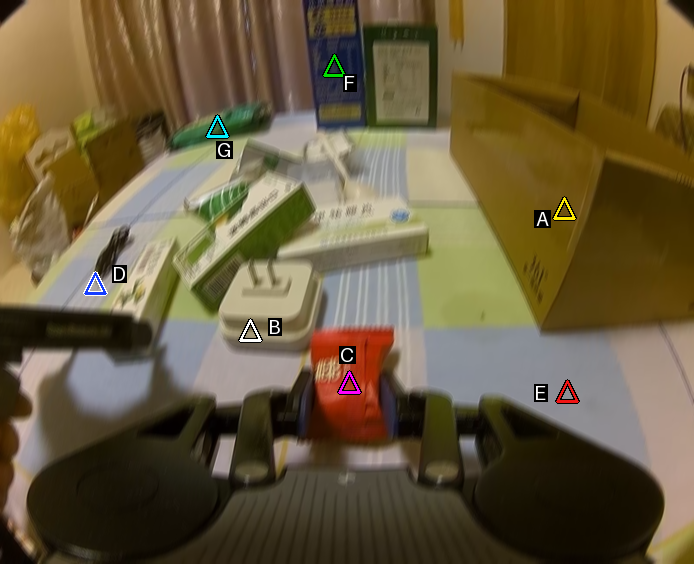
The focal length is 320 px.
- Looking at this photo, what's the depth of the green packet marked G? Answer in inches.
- 21.7 inches.
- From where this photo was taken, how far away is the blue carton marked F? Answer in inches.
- 17.5 inches.
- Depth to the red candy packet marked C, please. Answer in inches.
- 5.2 inches.
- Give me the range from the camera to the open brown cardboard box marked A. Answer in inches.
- 6.0 inches.
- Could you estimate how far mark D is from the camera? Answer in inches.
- 11.1 inches.
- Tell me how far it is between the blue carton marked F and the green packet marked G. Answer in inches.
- 10.5 inches.
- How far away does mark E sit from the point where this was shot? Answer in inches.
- 6.4 inches.
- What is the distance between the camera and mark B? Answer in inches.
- 7.7 inches.
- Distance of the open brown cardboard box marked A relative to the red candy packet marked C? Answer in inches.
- 6.0 inches.
